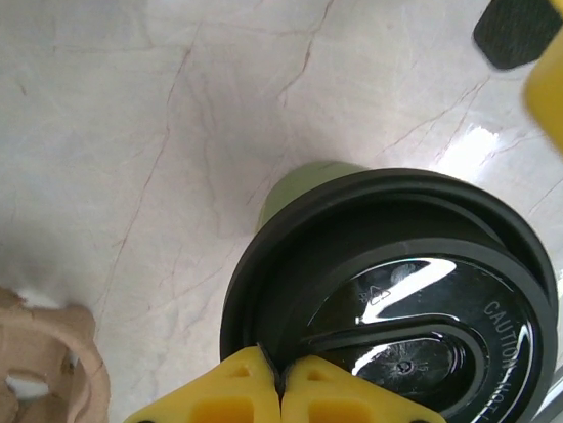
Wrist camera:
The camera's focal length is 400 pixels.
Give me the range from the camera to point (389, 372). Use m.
About 0.097 m.
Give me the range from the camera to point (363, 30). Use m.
About 0.186 m.
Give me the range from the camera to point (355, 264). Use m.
About 0.079 m.
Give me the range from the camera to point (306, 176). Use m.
About 0.200 m.
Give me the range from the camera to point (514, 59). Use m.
About 0.115 m.
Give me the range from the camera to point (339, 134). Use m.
About 0.197 m.
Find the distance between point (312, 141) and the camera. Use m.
About 0.197 m.
